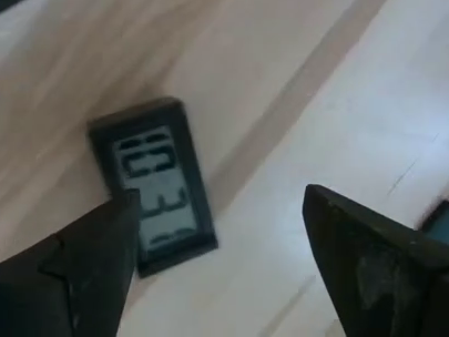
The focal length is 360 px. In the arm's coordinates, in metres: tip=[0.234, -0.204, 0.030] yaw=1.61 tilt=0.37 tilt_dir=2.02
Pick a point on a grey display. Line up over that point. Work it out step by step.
Grey display: at (159, 187)
Spot straight below the gripper: (195, 177)
Error right in the image ≈ -0.015 m
Error up in the image ≈ -0.002 m
Image right, in the arm's axes = (cos(yaw), sin(yaw)) = (cos(1.61), sin(1.61)) = (-0.039, 0.999)
Image up, in the arm's axes = (-sin(yaw), cos(yaw)) = (-0.999, -0.039)
Move = error right · image right + error up · image up = -0.015 · (-0.039, 0.999) + (-0.002) · (-0.999, -0.039) = (0.003, -0.015) m
Target = tip + move = (0.234, -0.204) + (0.003, -0.015) = (0.237, -0.219) m
Length of the move = √(0.003² + (-0.015)²) = 0.015 m
Lined up before moving (within 0.02 m)? 0.015 < 0.02, so yes
